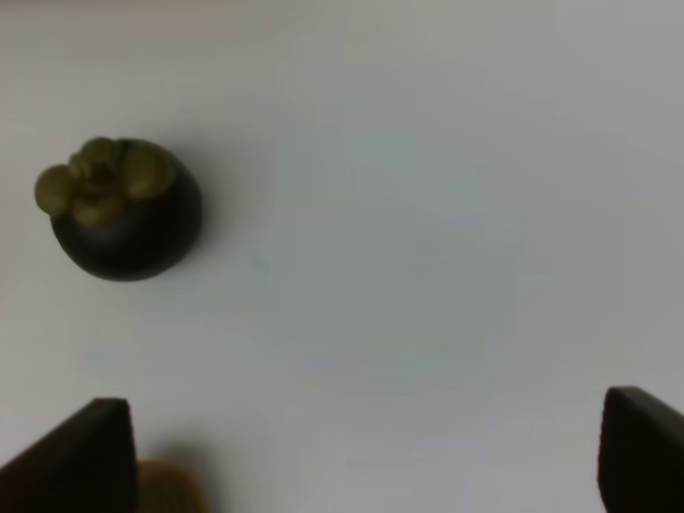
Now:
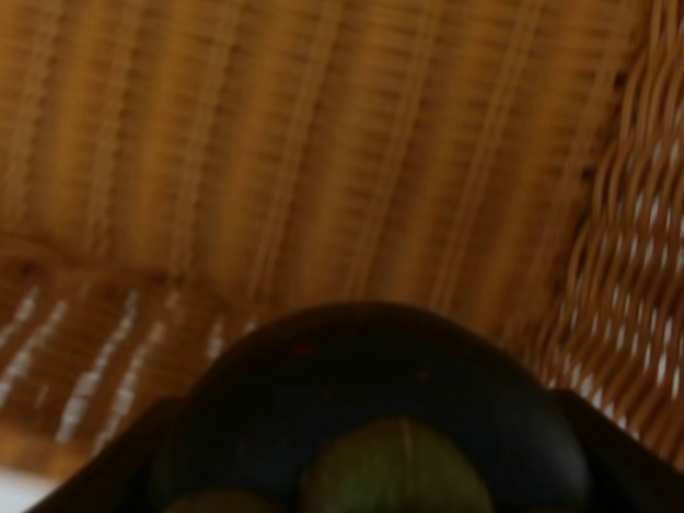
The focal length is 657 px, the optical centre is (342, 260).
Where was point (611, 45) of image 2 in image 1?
out of view
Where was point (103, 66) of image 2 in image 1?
out of view
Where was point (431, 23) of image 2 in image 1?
out of view
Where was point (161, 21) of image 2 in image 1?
out of view
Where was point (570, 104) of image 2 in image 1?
out of view
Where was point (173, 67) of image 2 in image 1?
out of view
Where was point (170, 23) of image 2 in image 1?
out of view
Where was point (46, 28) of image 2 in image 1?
out of view
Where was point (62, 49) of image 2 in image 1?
out of view
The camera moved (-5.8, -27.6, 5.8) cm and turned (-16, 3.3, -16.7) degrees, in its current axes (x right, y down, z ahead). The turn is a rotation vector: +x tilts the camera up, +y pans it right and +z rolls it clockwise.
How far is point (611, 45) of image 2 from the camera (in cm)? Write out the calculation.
Match in image 1: out of view, so can't triangulate
Depth ~ 20.0 cm
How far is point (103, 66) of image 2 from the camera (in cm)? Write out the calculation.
Match in image 1: out of view, so can't triangulate
Depth ~ 19.6 cm
